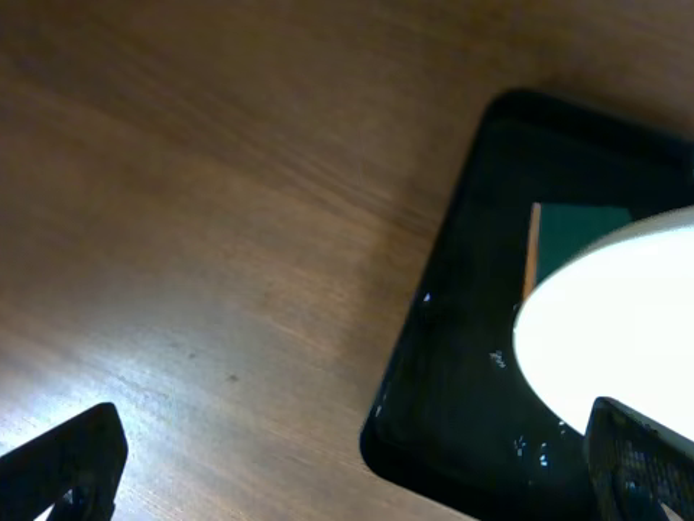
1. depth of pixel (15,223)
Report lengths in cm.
It's about 40.2 cm away.
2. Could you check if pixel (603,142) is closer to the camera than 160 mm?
No
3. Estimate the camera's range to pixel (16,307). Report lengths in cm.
Depth: 40.1 cm.
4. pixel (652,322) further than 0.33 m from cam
No
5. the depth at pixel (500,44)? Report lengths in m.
I'd say 0.335 m.
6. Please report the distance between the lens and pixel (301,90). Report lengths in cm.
It's about 36.1 cm away.
